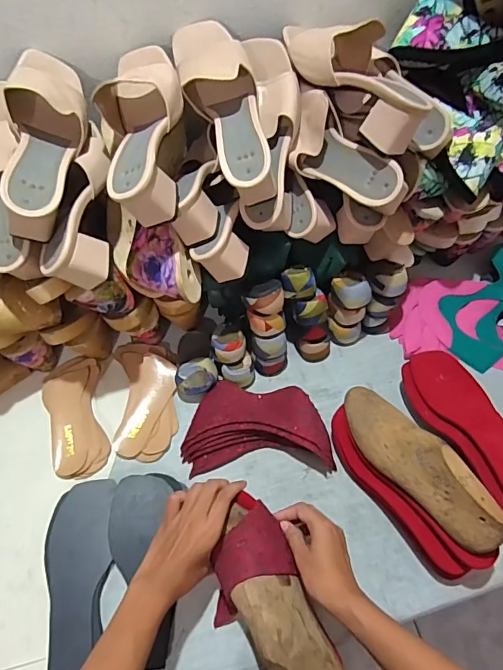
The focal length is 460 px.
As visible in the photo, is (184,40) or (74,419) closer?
(184,40)

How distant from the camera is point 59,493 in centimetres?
60.9

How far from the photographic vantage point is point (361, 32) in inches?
21.27

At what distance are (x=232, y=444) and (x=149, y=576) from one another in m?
0.222

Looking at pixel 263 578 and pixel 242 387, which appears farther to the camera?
pixel 242 387

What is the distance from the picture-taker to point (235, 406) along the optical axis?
25.61 inches

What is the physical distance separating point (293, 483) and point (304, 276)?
28.6 cm

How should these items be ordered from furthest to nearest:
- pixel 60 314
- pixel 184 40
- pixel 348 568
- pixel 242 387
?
pixel 242 387
pixel 60 314
pixel 184 40
pixel 348 568

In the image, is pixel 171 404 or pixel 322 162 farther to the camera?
pixel 171 404

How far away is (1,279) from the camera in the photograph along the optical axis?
55.9cm

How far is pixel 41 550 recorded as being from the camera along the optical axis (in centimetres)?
57.9

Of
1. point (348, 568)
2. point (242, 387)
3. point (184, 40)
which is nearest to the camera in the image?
point (348, 568)

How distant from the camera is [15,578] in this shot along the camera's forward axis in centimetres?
56.5

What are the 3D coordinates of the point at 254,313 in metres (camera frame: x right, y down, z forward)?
(0.004, -0.031, 0.635)

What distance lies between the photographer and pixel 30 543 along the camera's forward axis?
58.2 centimetres

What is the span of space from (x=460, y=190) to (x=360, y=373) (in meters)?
0.294

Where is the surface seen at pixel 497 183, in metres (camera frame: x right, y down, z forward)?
(0.338, -0.208, 0.626)

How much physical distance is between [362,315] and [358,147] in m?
0.255

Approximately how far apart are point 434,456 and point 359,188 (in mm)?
327

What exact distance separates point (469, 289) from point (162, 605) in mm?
644

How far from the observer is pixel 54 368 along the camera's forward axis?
70.6 cm

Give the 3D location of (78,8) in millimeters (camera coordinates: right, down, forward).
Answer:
(-196, -371, 518)

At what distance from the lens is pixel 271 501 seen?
0.615 meters
